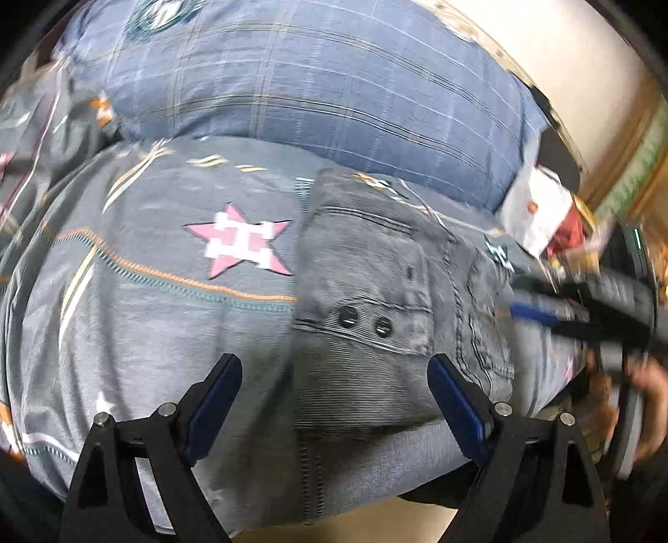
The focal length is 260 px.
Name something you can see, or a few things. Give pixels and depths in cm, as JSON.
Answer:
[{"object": "blue plaid pillow", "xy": [314, 91], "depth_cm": 36.2}, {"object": "folded pants", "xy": [375, 300], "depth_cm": 16.8}, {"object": "star-printed bedspread", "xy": [145, 293], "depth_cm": 15.6}]

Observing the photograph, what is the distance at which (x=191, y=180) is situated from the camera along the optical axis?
0.251 metres

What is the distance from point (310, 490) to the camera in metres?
0.120

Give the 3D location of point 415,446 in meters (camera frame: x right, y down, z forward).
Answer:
(0.061, 0.119, 0.158)

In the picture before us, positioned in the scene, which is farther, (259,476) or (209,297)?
(209,297)

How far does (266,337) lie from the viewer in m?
0.173

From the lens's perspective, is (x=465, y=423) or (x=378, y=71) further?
(x=378, y=71)

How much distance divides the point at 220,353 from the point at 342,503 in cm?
12.7

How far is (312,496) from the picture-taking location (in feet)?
0.386

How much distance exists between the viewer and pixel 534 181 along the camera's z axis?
0.501 metres

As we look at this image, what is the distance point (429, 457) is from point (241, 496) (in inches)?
5.36

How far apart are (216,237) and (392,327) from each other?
16.6 centimetres

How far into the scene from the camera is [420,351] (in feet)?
0.521

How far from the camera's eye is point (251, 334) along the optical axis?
170mm

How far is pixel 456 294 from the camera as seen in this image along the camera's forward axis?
0.205 m

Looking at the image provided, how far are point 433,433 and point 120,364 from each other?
232 mm

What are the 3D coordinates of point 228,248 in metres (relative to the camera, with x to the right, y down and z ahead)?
(-0.090, -0.032, 0.209)

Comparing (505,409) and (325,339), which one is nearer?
(505,409)
